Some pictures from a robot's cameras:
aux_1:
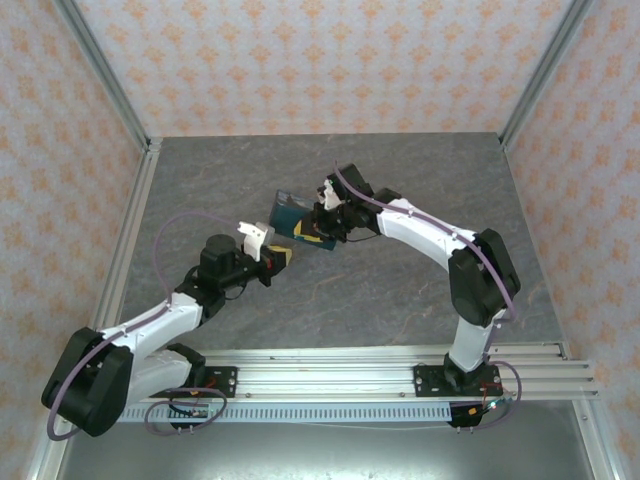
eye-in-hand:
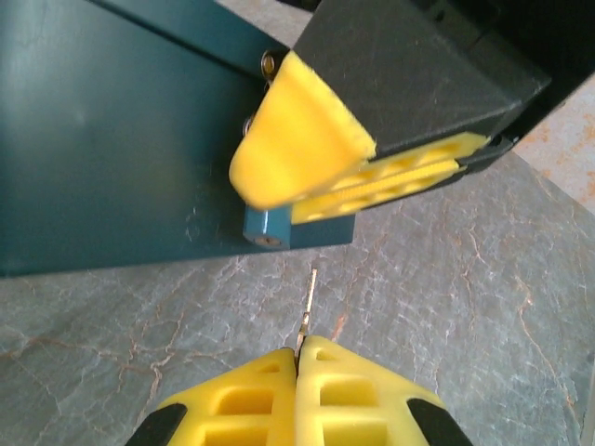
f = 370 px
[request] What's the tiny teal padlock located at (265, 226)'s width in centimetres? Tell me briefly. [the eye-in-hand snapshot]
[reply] About 1.4cm across.
